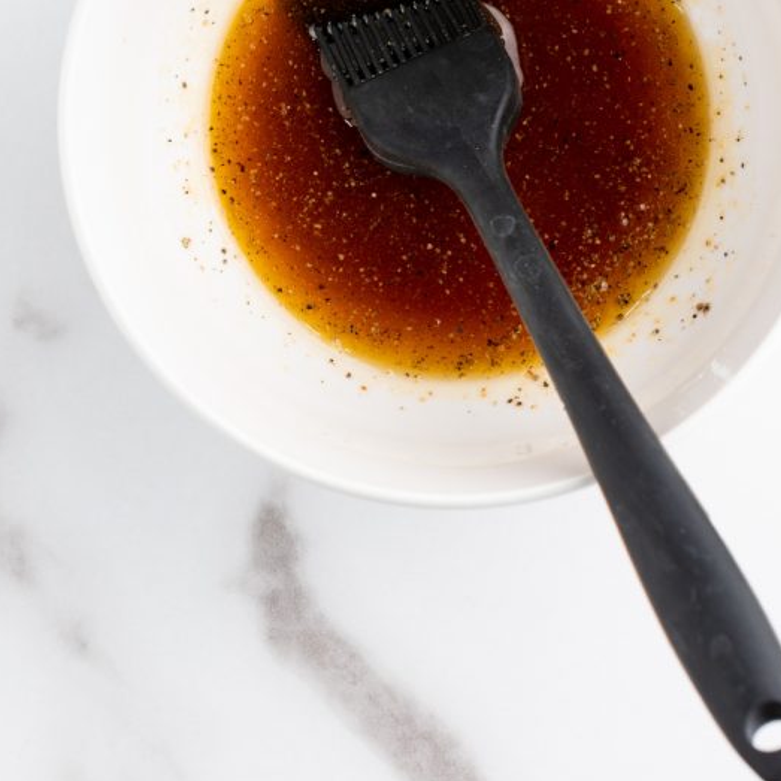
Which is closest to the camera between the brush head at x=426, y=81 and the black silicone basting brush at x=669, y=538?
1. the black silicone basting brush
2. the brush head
1
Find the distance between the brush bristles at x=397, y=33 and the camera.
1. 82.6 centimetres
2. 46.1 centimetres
2
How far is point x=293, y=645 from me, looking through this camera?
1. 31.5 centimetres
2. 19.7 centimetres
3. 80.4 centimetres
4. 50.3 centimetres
4
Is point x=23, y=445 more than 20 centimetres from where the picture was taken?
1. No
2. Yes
2
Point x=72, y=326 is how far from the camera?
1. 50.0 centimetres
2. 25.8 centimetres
1
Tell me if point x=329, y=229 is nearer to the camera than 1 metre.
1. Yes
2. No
1
